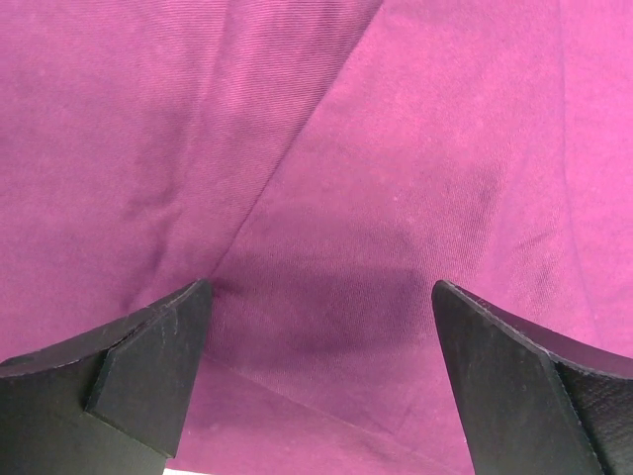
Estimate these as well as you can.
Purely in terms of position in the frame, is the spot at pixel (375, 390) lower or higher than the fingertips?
In the frame, the spot at pixel (375, 390) appears lower than the fingertips.
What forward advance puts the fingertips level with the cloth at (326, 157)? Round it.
Counting only the direction the gripper points, the cloth at (326, 157) is ahead of the jaw tips by 0.04 m.
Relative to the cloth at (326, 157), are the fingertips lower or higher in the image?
In the image, the fingertips appear lower than the cloth at (326, 157).
